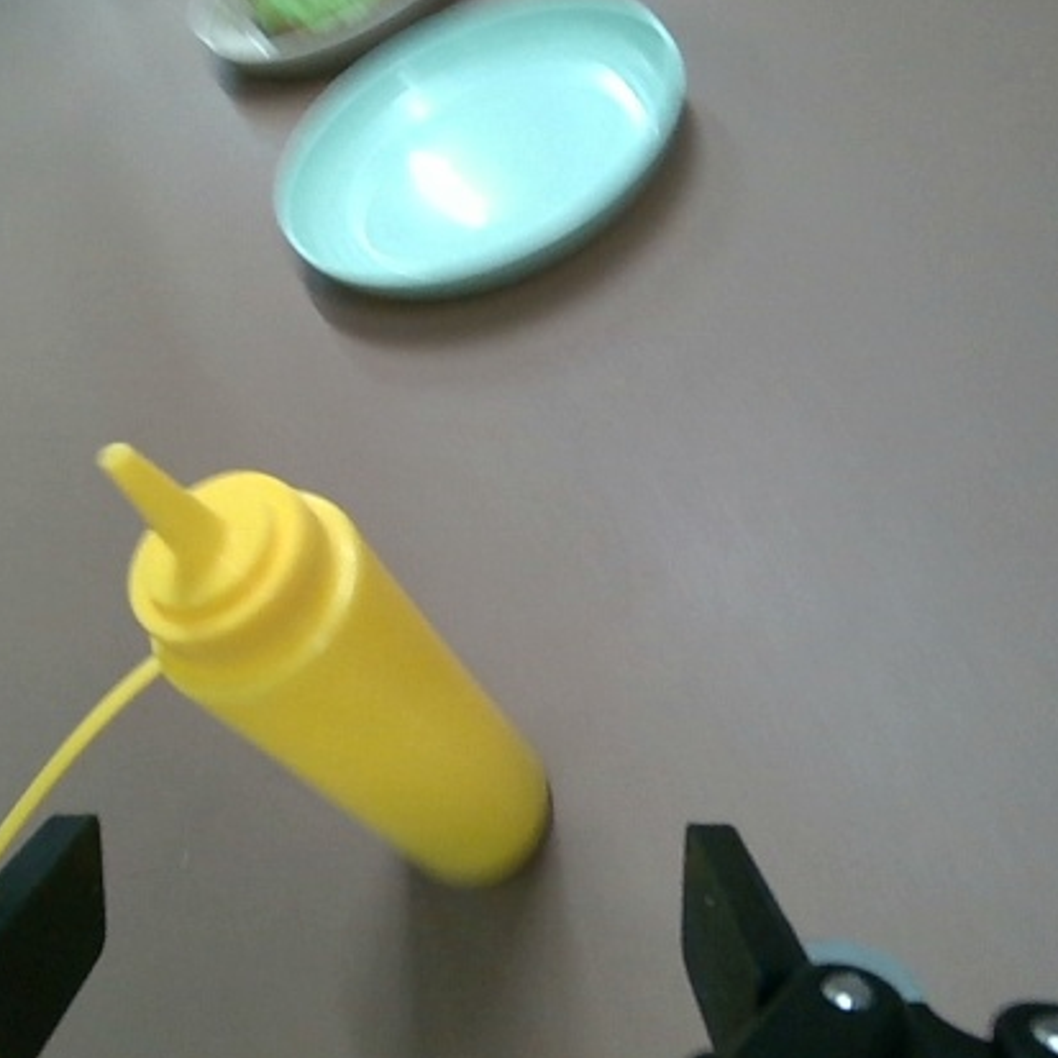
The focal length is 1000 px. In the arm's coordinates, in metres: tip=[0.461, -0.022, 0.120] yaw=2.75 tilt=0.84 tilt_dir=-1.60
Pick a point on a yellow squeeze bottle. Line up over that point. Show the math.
Yellow squeeze bottle: pixel (265, 600)
Going straight down, the gripper lands at: (599, 982)
Gap right in the picture ~ -0.018 m
Gap up in the picture ~ 0.038 m
Picture right, in the arm's axes = (cos(yaw), sin(yaw)) = (cos(2.75), sin(2.75)) = (-0.924, 0.382)
Picture up, in the arm's axes = (-sin(yaw), cos(yaw)) = (-0.382, -0.924)
Move = gap right * picture right + gap up * picture up = -0.018 * (-0.924, 0.382) + 0.038 * (-0.382, -0.924) = (0.002, -0.042) m
Target = tip + move = (0.461, -0.022) + (0.002, -0.042) = (0.463, -0.064) m
Distance to move = sqrt(0.002**2 + (-0.042)**2) = 0.042 m
Lined up before moving (within 0.02 m)? 0.042 >= 0.02, so no
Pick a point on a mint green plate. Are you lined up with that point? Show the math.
Mint green plate: pixel (493, 134)
Going straight down, the gripper lands at: (599, 982)
Gap right in the picture ~ -0.015 m
Gap up in the picture ~ 0.377 m
Picture right, in the arm's axes = (cos(yaw), sin(yaw)) = (cos(2.75), sin(2.75)) = (-0.924, 0.382)
Picture up, in the arm's axes = (-sin(yaw), cos(yaw)) = (-0.382, -0.924)
Move = gap right * picture right + gap up * picture up = -0.015 * (-0.924, 0.382) + 0.377 * (-0.382, -0.924) = (-0.130, -0.354) m
Target = tip + move = (0.461, -0.022) + (-0.130, -0.354) = (0.331, -0.376) m
Distance to move = sqrt((-0.130)**2 + (-0.354)**2) = 0.377 m
Lined up (within 0.02 m)? 0.377 >= 0.02, so no
